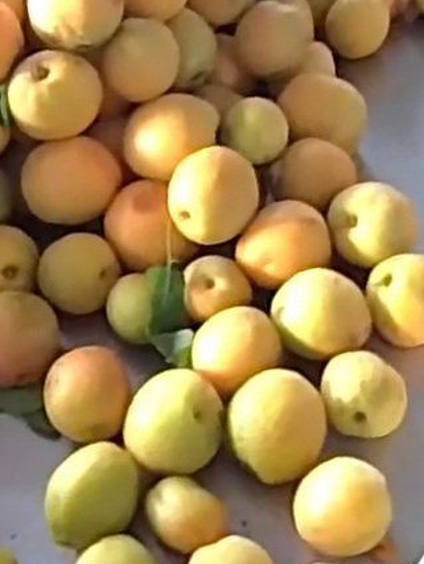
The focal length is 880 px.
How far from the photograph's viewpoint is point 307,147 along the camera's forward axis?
0.489 meters

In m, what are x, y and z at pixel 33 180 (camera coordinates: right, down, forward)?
(-0.097, -0.055, 0.476)

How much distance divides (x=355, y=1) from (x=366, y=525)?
33.8 cm

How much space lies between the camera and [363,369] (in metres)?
0.417

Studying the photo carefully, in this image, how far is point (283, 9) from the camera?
503 millimetres

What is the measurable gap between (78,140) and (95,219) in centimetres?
4.5

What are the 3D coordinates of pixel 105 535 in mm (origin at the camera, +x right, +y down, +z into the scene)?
(-47, 110, 398)

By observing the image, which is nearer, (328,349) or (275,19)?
(328,349)

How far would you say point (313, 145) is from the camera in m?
0.489

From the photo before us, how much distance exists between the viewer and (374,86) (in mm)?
620

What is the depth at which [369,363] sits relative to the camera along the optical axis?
0.419 metres

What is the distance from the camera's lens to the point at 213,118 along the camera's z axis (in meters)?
0.477

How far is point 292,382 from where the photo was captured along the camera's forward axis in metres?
0.411

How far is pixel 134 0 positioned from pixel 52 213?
0.124 m

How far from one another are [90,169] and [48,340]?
9.6 centimetres

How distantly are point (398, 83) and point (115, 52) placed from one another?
23.6cm

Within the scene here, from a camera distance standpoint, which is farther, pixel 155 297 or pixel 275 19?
pixel 275 19

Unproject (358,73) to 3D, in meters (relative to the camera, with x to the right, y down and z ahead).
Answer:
(0.105, -0.150, 0.623)

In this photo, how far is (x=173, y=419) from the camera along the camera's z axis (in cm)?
40.5

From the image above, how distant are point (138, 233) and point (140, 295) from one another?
0.129 ft
